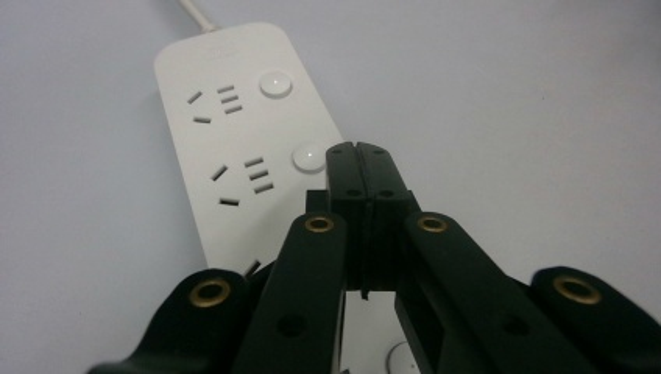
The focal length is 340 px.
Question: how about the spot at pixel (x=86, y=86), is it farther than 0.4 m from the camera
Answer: no

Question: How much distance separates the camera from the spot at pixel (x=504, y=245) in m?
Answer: Roughly 0.160 m.

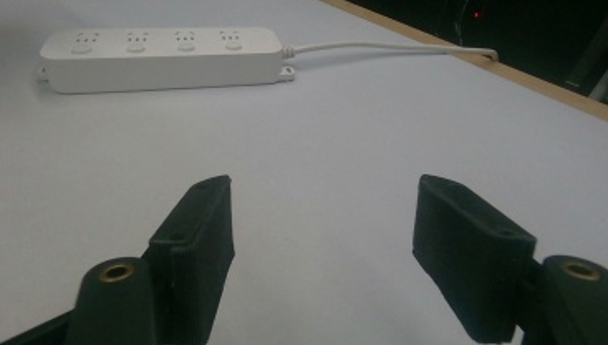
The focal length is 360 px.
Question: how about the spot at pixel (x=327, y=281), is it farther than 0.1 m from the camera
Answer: yes

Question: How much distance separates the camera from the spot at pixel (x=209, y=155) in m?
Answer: Roughly 0.250 m.

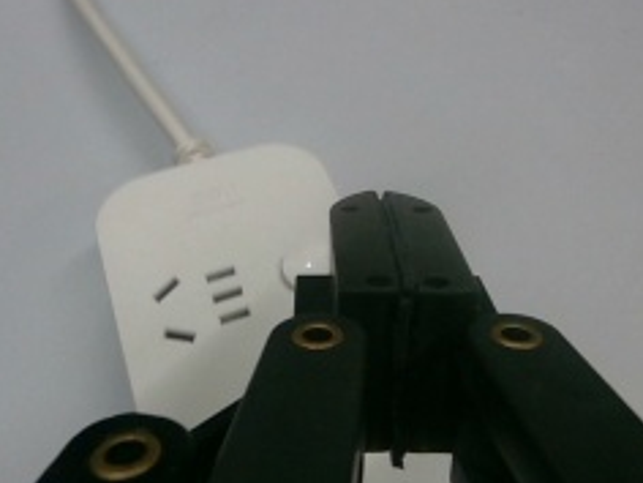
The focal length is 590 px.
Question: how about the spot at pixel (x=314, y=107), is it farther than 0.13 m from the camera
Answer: yes

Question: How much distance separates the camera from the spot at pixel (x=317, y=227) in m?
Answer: Roughly 0.168 m.

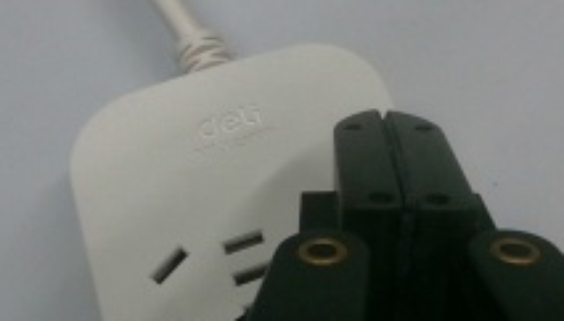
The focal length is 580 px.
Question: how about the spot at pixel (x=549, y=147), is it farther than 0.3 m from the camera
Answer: no

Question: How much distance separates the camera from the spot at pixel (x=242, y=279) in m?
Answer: Roughly 0.110 m.

